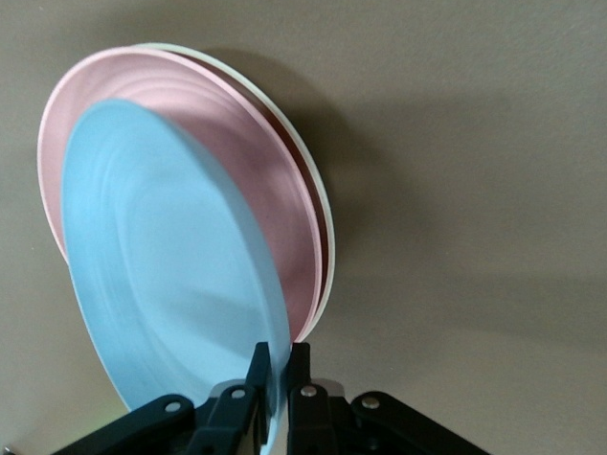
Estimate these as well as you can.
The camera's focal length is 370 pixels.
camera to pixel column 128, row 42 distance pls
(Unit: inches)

8.9 inches

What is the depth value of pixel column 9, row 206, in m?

0.365 metres

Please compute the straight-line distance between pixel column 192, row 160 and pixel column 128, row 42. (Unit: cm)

13.4 centimetres

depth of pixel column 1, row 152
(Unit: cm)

33.6 centimetres

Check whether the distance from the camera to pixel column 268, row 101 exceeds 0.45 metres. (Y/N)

N

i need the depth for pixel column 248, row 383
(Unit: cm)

12.5 centimetres

